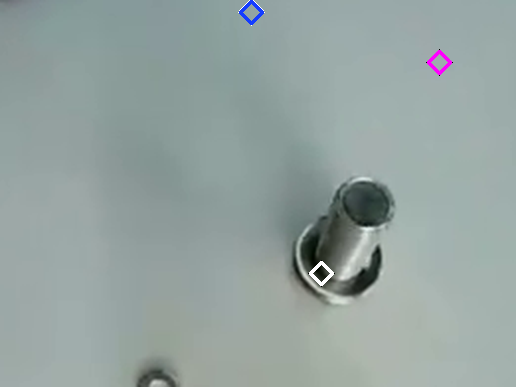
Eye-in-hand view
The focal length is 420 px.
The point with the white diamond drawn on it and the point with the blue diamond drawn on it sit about 0.18 metres from each other.
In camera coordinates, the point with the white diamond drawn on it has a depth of 0.16 metres.
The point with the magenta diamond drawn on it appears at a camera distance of 0.24 metres.
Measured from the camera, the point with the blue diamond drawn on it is 0.26 metres away.
